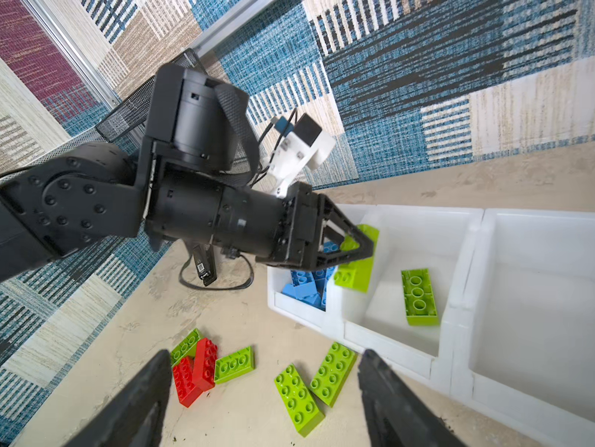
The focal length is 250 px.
1. what depth is the lime green lego near 306,415 at
Options: 51.6cm | 27.7cm
27.7cm
2. I need the width of the lime green lego near 306,415.
Options: 3.3cm | 1.7cm
3.3cm
3. Depth of the lime brick near 353,273 from the viewer?
Options: 53.6cm | 25.4cm
25.4cm
4. The lime brick near 353,273 and the lime green lego near 306,415: distance?
Options: 25.4cm | 15.8cm | 40.6cm
15.8cm
